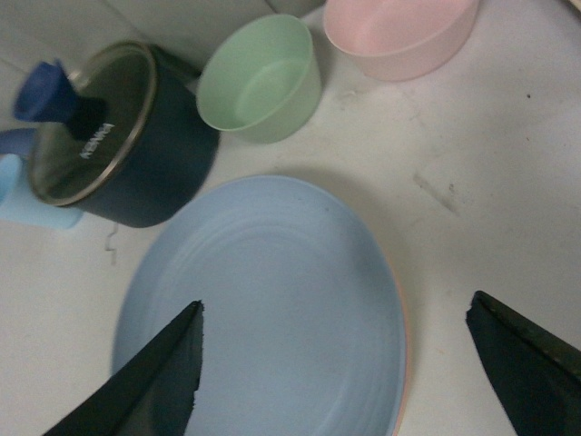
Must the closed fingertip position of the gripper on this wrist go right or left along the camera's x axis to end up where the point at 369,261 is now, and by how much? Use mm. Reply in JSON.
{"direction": "right", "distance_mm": 41}

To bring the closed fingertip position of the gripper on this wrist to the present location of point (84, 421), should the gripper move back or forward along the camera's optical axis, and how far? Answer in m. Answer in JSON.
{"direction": "back", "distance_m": 0.039}

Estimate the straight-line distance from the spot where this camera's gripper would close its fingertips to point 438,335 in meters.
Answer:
0.145

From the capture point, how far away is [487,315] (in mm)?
89

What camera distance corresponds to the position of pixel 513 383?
0.082 meters

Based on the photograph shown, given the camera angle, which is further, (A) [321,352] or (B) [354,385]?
(A) [321,352]

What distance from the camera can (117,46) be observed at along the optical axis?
35.2 cm

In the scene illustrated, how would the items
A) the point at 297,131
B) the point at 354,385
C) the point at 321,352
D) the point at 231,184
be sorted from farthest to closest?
the point at 297,131, the point at 231,184, the point at 321,352, the point at 354,385

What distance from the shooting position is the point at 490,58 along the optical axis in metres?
0.257

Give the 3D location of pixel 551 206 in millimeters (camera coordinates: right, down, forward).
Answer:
(152, -9, 208)

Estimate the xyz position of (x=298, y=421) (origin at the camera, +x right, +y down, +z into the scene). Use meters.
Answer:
(0.005, 0.129, 0.232)

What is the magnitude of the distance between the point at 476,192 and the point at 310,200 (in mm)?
108

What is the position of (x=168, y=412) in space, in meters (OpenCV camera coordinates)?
(-0.026, 0.041, 0.076)

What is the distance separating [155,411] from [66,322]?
1.325ft

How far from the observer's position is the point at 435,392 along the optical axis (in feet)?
0.669

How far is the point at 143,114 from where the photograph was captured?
0.296 metres

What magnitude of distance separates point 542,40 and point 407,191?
135mm

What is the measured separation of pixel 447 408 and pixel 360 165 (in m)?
0.172

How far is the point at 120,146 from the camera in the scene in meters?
0.292

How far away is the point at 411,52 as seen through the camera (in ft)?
0.821

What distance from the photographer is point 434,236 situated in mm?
234

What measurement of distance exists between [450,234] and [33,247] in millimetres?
520

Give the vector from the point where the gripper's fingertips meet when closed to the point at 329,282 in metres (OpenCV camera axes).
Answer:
(0.018, 0.018, 0.147)

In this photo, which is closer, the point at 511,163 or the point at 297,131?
the point at 511,163

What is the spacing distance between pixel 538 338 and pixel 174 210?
33.3 centimetres

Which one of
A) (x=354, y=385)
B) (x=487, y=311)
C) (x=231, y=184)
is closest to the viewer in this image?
(x=487, y=311)
